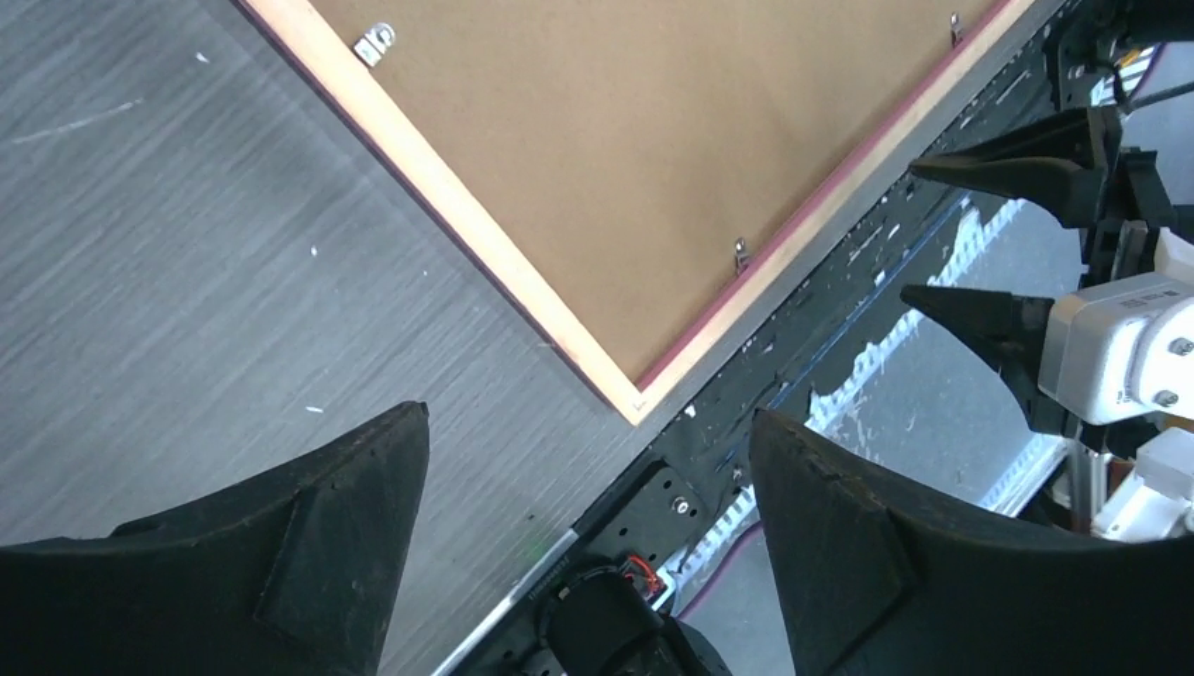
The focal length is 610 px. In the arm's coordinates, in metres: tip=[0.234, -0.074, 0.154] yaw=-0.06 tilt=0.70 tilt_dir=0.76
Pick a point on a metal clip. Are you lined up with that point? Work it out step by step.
Metal clip: pixel (371, 48)
Spot straight below the gripper: (425, 275)
Error right in the picture ≈ -0.013 m
Error up in the picture ≈ 0.089 m
Picture right, in the arm's axes = (cos(yaw), sin(yaw)) = (cos(-0.06), sin(-0.06)) = (0.998, -0.060)
Picture up, in the arm's axes = (-sin(yaw), cos(yaw)) = (0.060, 0.998)
Move = error right · picture right + error up · picture up = -0.013 · (0.998, -0.060) + 0.089 · (0.060, 0.998) = (-0.008, 0.090) m
Target = tip + move = (0.234, -0.074) + (-0.008, 0.090) = (0.226, 0.016) m
Distance to move = √((-0.008)² + 0.090²) = 0.090 m
Lined up (within 0.02 m)? 0.090 ≥ 0.02, so no
